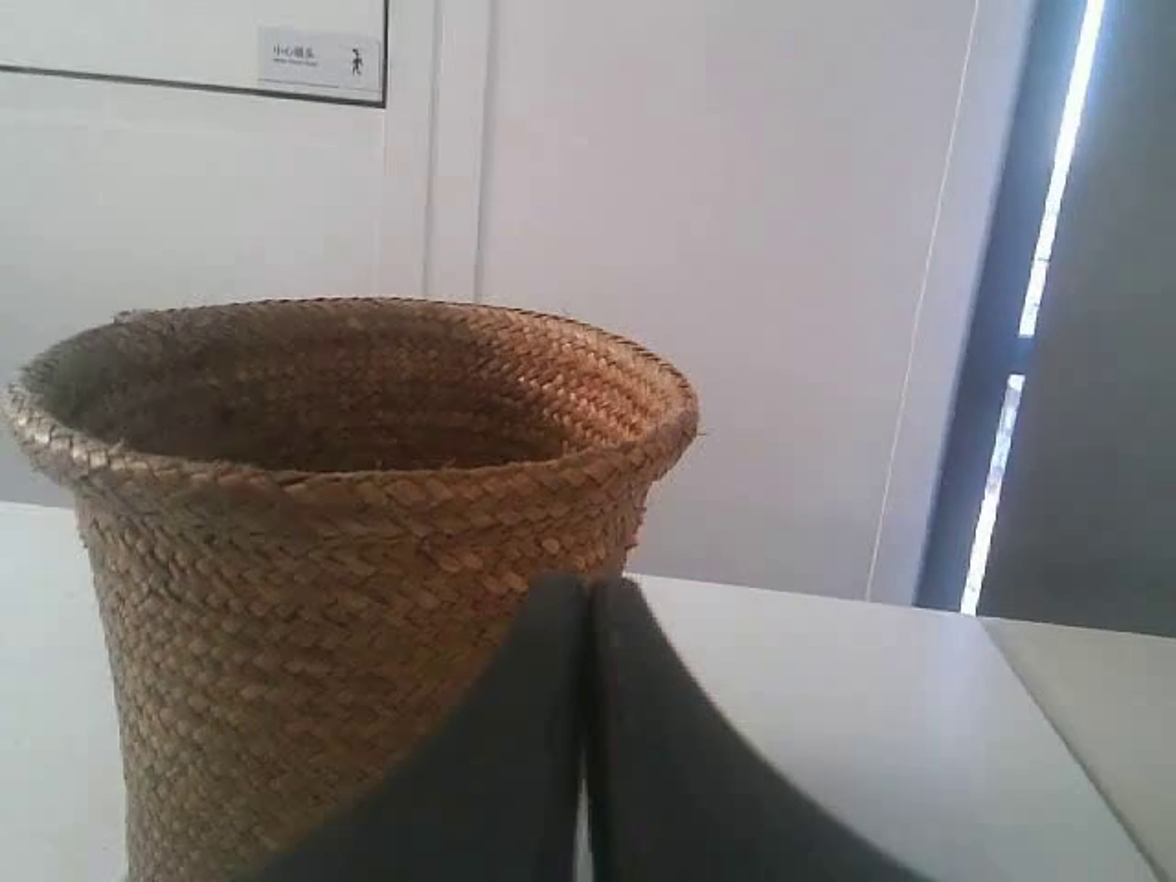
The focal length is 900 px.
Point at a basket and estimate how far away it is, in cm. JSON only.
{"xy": [327, 491], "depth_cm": 24.1}
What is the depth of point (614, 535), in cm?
30.7
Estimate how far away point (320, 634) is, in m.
0.272
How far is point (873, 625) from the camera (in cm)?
66.4
